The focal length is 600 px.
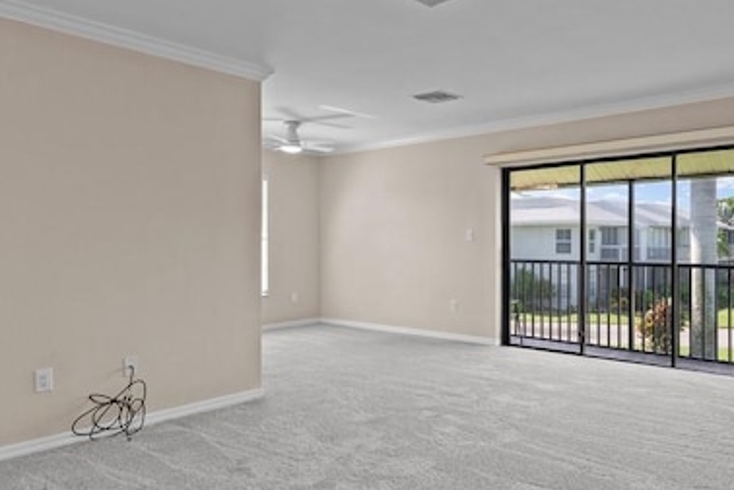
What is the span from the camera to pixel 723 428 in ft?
11.8

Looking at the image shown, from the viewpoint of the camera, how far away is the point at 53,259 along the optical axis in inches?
141

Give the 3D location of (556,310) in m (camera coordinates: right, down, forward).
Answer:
(2.19, 0.75, 6.73)

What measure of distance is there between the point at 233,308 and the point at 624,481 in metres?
2.87

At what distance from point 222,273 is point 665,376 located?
12.4 ft

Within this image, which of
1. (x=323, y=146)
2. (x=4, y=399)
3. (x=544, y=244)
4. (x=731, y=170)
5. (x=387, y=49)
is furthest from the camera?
(x=323, y=146)

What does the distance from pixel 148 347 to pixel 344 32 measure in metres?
2.40

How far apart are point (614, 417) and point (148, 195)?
342cm

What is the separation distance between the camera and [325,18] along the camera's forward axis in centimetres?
357

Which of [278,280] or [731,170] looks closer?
[731,170]

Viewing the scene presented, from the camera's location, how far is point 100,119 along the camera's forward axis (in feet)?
12.4

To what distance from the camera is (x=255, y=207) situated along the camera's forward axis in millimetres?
4642

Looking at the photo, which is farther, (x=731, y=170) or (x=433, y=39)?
(x=731, y=170)

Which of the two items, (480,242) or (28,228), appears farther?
(480,242)

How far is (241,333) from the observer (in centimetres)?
454

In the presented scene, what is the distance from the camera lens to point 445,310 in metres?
7.14

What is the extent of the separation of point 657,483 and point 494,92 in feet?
11.6

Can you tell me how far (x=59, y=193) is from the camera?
3614 mm

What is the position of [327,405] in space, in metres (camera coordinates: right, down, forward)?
(-0.28, 1.15, 4.29)

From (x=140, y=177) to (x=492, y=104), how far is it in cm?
334

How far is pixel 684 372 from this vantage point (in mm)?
5142

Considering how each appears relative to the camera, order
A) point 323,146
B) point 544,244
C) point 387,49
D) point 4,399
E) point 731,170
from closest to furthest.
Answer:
point 4,399
point 387,49
point 731,170
point 544,244
point 323,146

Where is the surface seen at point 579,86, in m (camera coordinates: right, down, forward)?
(1.82, -1.35, 5.01)
